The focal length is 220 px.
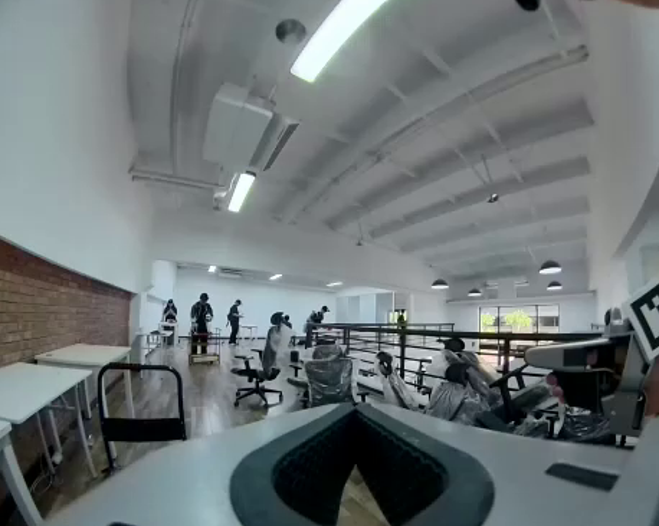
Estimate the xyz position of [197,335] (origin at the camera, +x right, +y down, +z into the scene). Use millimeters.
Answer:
(-2997, 1535, 4350)

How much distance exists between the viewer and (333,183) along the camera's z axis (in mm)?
3529

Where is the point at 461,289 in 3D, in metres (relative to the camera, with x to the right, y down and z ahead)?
(3.760, 0.674, 5.531)

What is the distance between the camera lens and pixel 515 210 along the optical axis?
3766mm

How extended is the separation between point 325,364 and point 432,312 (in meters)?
4.269

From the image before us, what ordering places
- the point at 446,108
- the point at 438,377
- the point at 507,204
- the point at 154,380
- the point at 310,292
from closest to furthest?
1. the point at 438,377
2. the point at 446,108
3. the point at 154,380
4. the point at 507,204
5. the point at 310,292

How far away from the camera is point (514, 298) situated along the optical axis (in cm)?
475.7

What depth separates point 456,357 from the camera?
1.489 meters

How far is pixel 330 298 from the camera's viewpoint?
600.2 centimetres

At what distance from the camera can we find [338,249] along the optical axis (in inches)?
219.29

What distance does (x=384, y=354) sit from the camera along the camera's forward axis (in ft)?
5.768

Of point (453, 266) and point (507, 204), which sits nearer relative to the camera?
point (507, 204)

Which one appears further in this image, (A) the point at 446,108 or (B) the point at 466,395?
(A) the point at 446,108

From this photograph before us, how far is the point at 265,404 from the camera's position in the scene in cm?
230.7

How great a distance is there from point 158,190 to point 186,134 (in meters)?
1.408

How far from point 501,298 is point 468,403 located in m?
5.559

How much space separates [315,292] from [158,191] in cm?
435.2

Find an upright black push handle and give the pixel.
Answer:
(144, 428)
